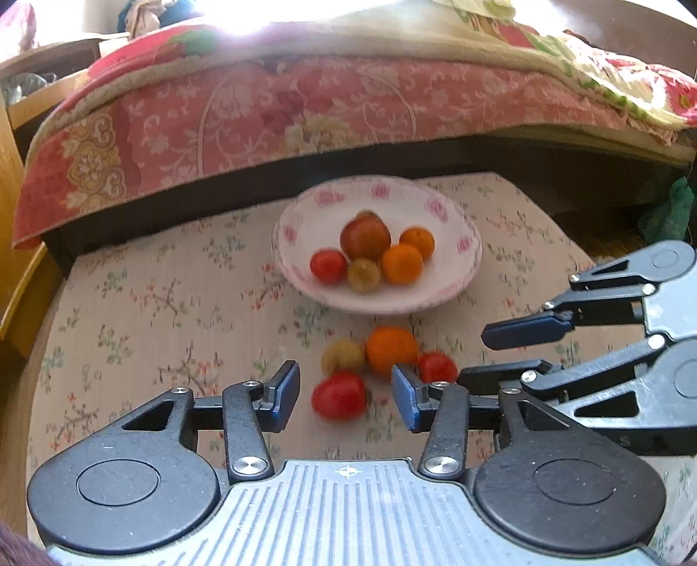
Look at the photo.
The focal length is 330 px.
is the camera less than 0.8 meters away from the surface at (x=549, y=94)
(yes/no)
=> Yes.
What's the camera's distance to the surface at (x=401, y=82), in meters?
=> Roughly 0.311 meters from the viewpoint.
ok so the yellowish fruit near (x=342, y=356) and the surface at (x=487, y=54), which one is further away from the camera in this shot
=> Probably the surface at (x=487, y=54).
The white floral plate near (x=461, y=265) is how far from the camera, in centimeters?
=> Maybe 26.1 centimeters.
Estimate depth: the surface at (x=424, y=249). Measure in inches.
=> Somewhere near 10.7 inches.
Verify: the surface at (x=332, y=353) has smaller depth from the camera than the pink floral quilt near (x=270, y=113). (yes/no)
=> Yes.
